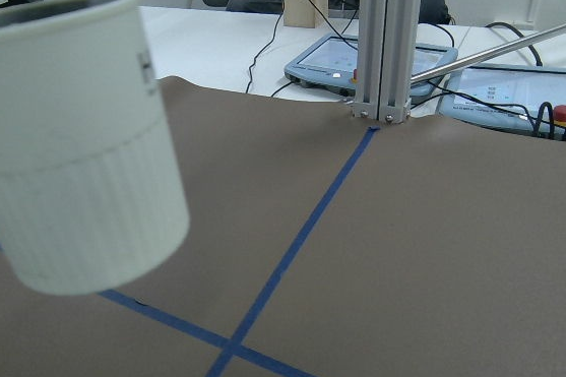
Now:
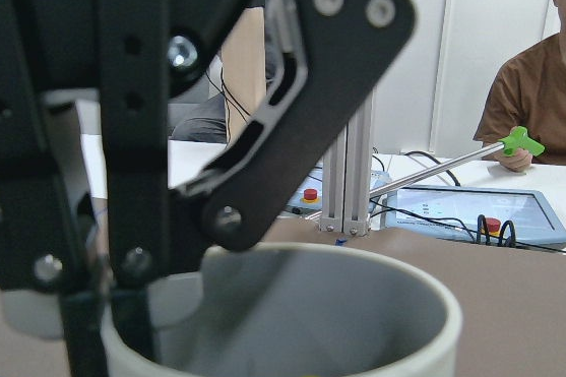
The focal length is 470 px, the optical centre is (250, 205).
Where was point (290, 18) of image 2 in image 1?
out of view
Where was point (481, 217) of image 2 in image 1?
[545, 106]
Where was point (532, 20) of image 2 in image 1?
out of view
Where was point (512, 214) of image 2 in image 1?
out of view
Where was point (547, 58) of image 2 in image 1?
out of view
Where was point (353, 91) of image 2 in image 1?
out of view
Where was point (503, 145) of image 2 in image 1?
out of view
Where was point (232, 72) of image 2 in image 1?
out of view
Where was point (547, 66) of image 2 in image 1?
out of view
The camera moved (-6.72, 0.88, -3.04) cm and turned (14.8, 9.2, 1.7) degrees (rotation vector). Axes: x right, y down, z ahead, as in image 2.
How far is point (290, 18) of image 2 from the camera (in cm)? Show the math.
Same point in image 1: out of view, so can't triangulate
Depth: about 9.9 cm
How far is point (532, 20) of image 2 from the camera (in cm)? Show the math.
Same point in image 1: out of view, so can't triangulate
Depth: about 209.6 cm
